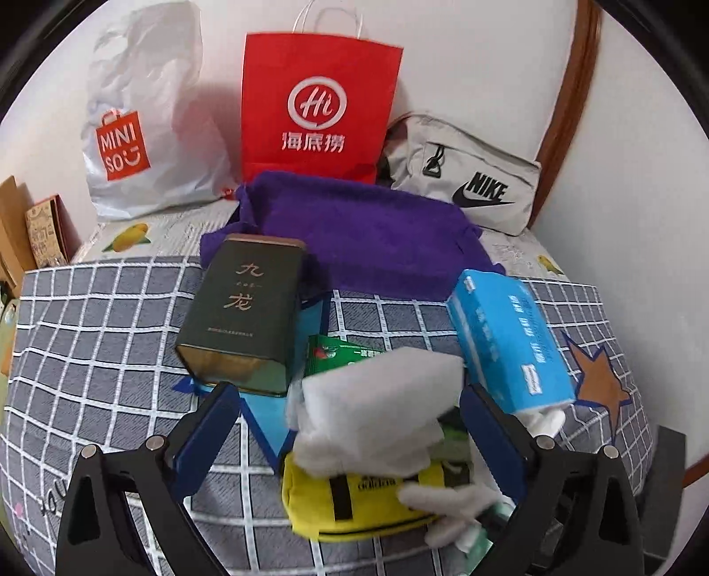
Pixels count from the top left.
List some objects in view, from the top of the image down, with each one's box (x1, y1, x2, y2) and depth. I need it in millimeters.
1. red paper bag: [242, 33, 403, 183]; 315 mm
2. white waist bag: [384, 113, 540, 235]; 404 mm
3. purple cloth: [200, 172, 504, 301]; 350 mm
4. blue box: [447, 270, 576, 414]; 205 mm
5. green snack packet: [304, 335, 383, 376]; 221 mm
6. white foam block: [302, 347, 464, 458]; 128 mm
7. yellow pencil case: [282, 454, 451, 542]; 129 mm

